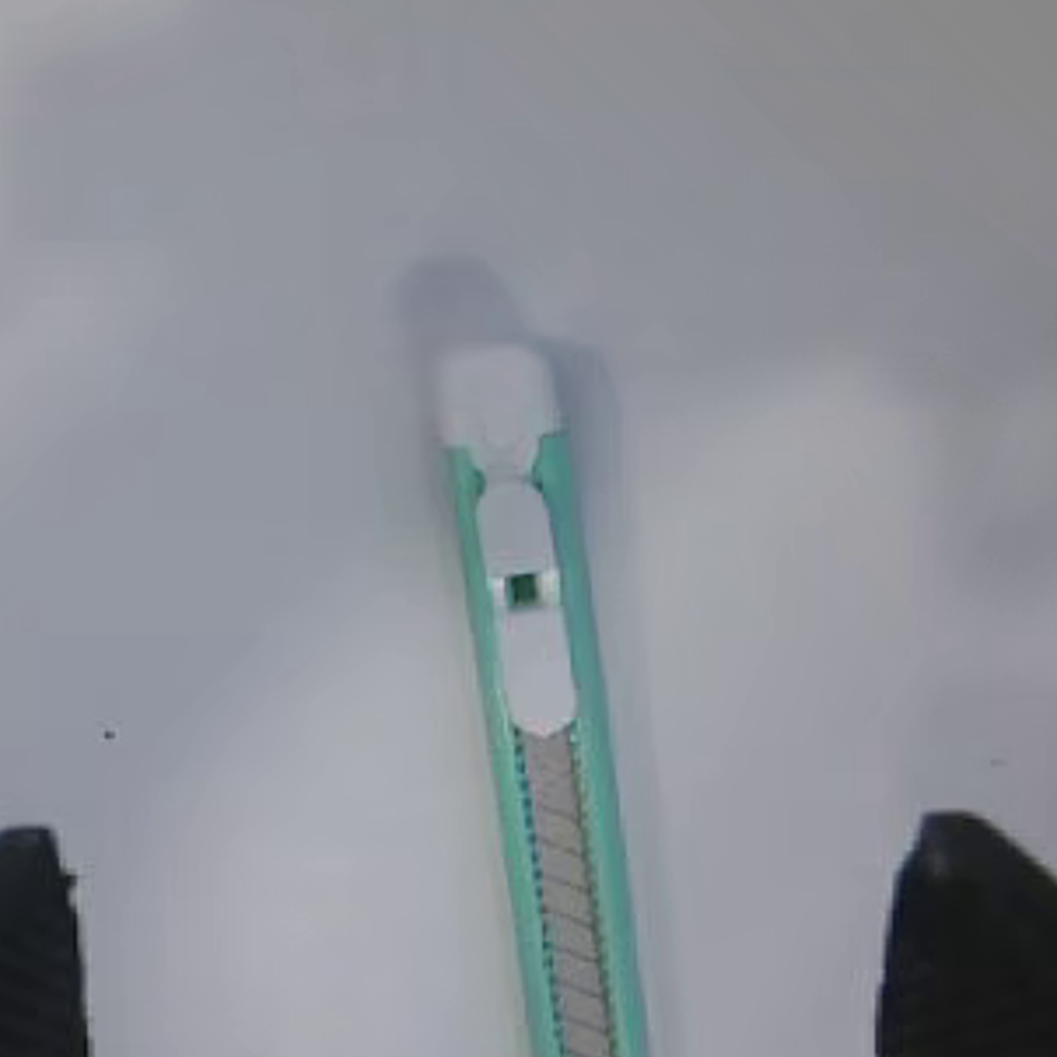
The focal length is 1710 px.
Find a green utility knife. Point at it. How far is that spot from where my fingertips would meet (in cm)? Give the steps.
Where the fingertips would meet: pixel (475, 870), depth ~ 12.1 cm
Green utility knife: pixel (498, 411), depth ~ 21.4 cm
Forward = object depth - fingertip depth = 21.4 - 12.1 = 9.3 cm
Right of the fingertips ~ 0.2 cm
Down from the fingertips ~ -3.8 cm
Distance = sqrt(forward**2 + right**2 + down**2) = sqrt(9.3**2 + 0.2**2 + (-3.8)**2) = 10.0 cm
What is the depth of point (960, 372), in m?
0.23
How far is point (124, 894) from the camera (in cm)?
23.2
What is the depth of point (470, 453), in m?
0.21
